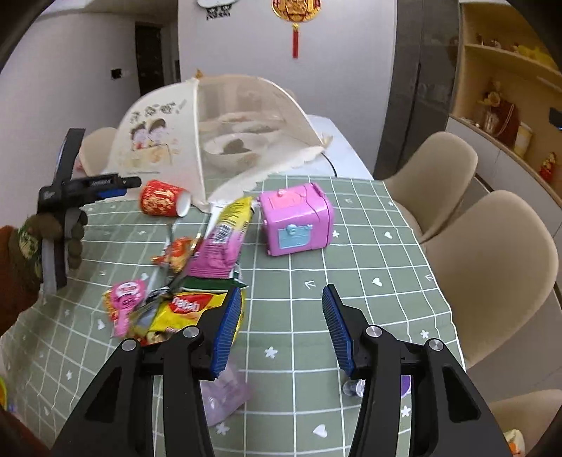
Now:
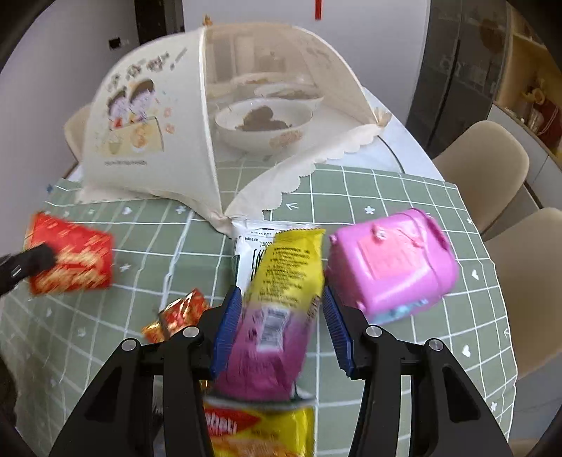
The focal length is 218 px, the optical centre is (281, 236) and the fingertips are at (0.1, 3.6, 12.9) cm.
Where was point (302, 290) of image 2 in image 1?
[238, 218]
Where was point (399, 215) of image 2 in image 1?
[298, 186]
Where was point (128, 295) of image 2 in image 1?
[142, 247]
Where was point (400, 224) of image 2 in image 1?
[295, 188]
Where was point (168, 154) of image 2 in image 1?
[174, 167]
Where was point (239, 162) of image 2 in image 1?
[220, 176]
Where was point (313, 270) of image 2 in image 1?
[245, 210]
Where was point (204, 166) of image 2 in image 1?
[196, 174]
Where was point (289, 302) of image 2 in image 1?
[231, 222]
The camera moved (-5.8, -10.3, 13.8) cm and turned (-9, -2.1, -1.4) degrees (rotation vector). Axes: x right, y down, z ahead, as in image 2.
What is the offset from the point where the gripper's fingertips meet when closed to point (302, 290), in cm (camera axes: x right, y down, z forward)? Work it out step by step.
Same point in image 1: (238, 218)
Lens distortion: small
Without the rotation = (238, 218) rotated by (9, 2.1, 1.4) degrees = (246, 182)
Disparity in y = 182 - 290 = -108 px
Pixels from centre = 182 - 236 = -54 px
Depth = (focal length × move down - pixels from centre × move ahead) / disparity = (218 × (-10.3) - (-54) × 13.8) / (-108) = (-2245.4 - (-745.2)) / (-108) = -1500.2 / (-108) = 13.9 cm
Right of the camera = (x - centre x) × depth / focal length = (302 - 281) × 13.9 / 218 = 1.3 cm
Down from the camera = (y - centre y) × depth / focal length = (290 - 236) × 13.9 / 218 = 3.4 cm
Offset = (right, down, depth) - fingertips = (1.3, 3.4, 13.9) - (0.1, 3.6, 12.9) = (1.2, -0.2, 1.0) cm
Is that point where the fingertips would close? maybe
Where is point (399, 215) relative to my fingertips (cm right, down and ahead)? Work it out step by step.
Same point in image 1: (298, 186)
Lens distortion: too large to triangulate
Depth by eye ≈ 15.8 cm
Right of the camera ≈ 9.5 cm
Down from the camera ≈ -1.7 cm
Offset = (right, down, depth) - fingertips = (9.5, -1.7, 15.8) - (0.1, 3.6, 12.9) = (9.4, -5.3, 2.9) cm
Is that point where the fingertips would close? no
